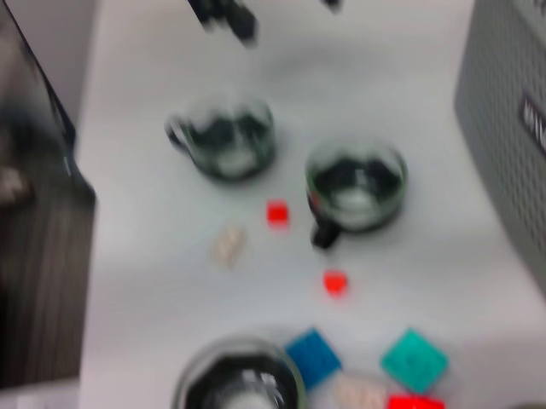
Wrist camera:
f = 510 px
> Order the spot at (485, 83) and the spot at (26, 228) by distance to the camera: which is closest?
Looking at the spot at (485, 83) and the spot at (26, 228), the camera sits closer to the spot at (485, 83).
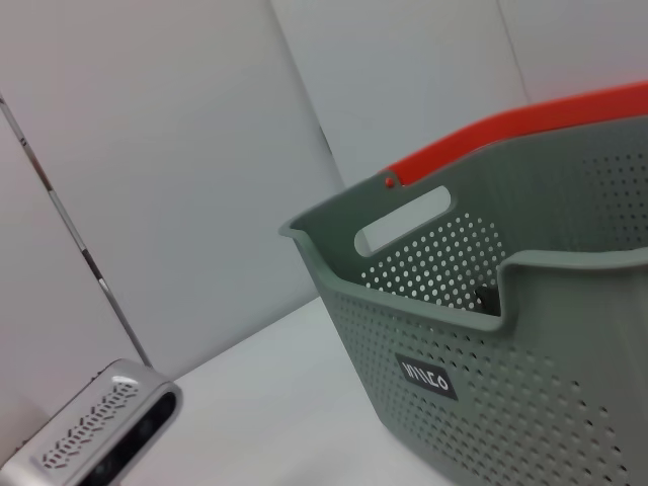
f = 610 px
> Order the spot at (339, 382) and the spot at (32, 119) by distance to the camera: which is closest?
Looking at the spot at (339, 382) and the spot at (32, 119), the camera sits closer to the spot at (339, 382).
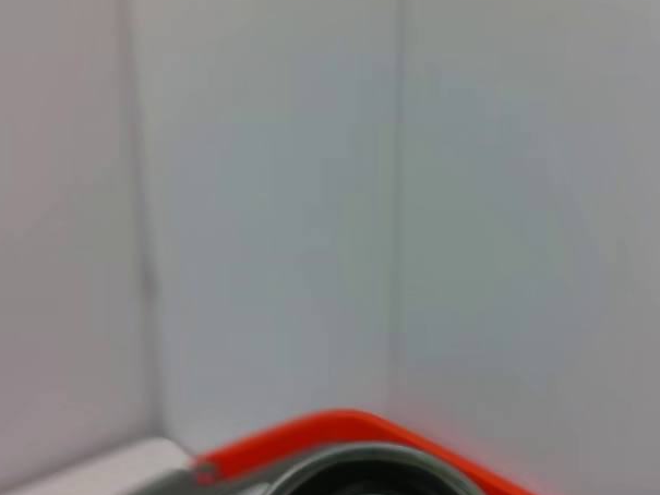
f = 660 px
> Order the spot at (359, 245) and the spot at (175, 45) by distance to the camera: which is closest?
Looking at the spot at (359, 245) and the spot at (175, 45), the camera sits closer to the spot at (359, 245).
